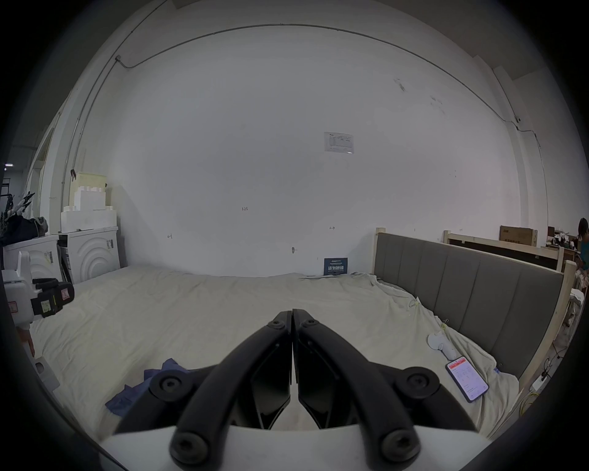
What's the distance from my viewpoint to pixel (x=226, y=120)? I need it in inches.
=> The depth is 43.2 in.
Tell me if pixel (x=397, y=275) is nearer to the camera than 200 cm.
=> Yes
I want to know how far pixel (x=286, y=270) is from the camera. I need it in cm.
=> About 122.5 cm.
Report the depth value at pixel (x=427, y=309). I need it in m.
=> The camera is 0.543 m from pixel (x=427, y=309).
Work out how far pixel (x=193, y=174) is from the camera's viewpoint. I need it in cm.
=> Pixel (x=193, y=174) sits about 112.9 cm away.
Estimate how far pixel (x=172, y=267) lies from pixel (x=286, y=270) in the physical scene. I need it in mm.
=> They're about 941 mm apart.
